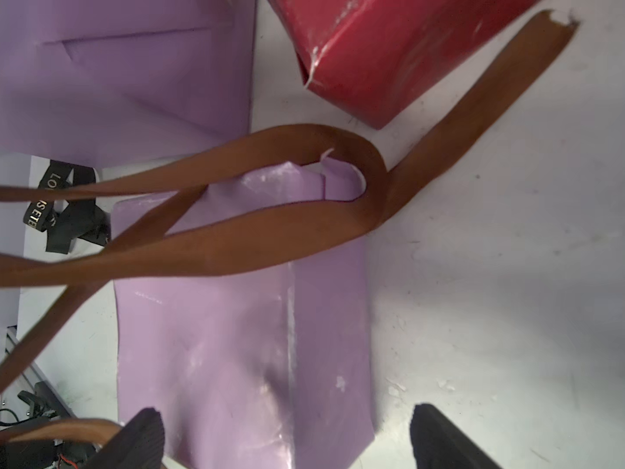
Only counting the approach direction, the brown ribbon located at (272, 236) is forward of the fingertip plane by 26 millimetres.
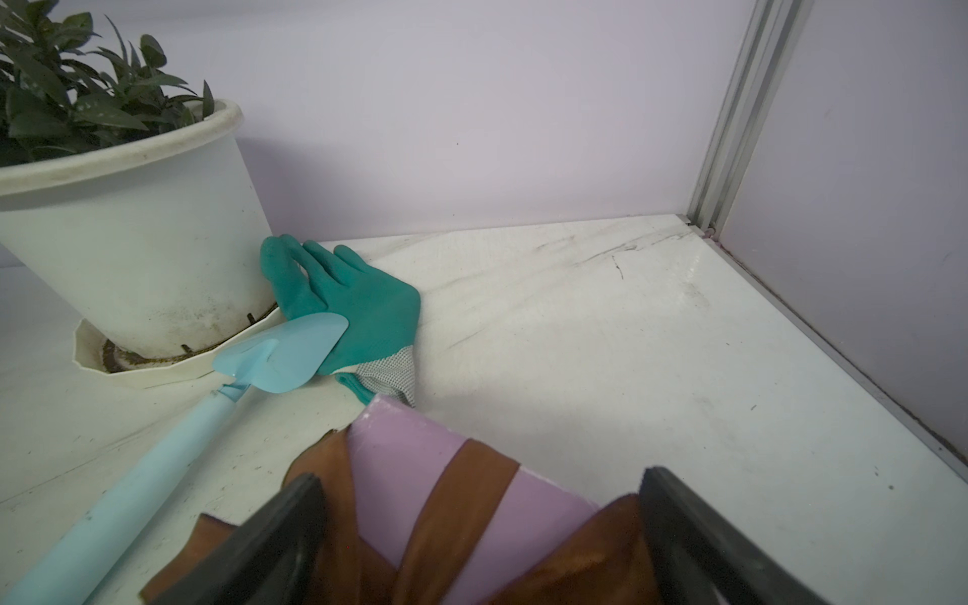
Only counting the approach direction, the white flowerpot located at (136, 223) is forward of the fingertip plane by 133 millimetres.
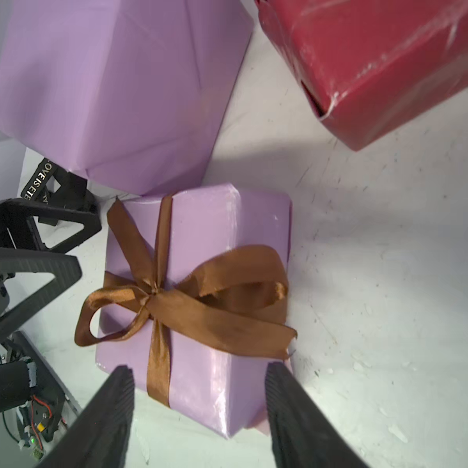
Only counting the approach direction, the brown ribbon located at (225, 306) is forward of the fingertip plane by 51 millimetres.
